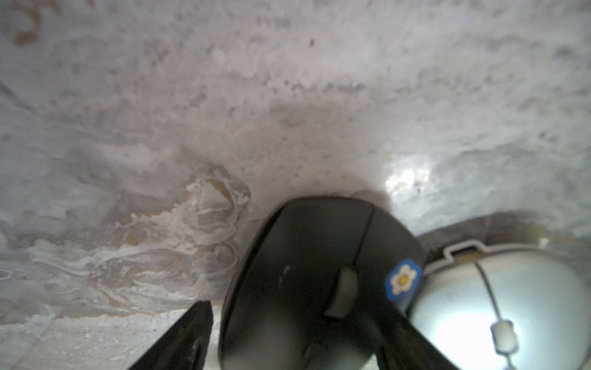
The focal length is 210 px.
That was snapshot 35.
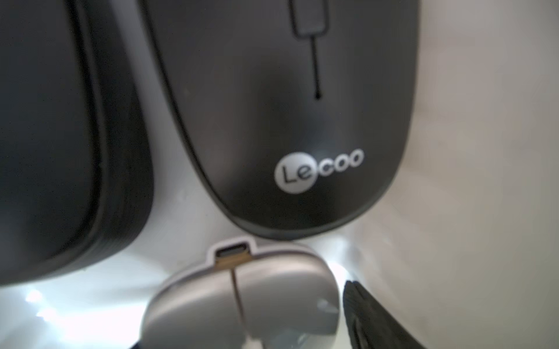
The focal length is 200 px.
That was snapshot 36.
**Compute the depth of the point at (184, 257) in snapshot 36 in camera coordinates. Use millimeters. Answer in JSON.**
{"estimate_mm": 80}

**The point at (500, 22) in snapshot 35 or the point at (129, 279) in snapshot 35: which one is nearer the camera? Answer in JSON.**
{"estimate": "point at (500, 22) in snapshot 35"}

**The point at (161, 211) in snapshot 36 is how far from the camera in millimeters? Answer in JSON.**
{"estimate_mm": 70}

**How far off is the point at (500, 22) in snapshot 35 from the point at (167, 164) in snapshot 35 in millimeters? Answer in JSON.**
{"estimate_mm": 91}

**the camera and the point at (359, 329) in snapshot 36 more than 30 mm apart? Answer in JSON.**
{"estimate": true}

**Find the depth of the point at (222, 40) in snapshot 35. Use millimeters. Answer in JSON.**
{"estimate_mm": 48}

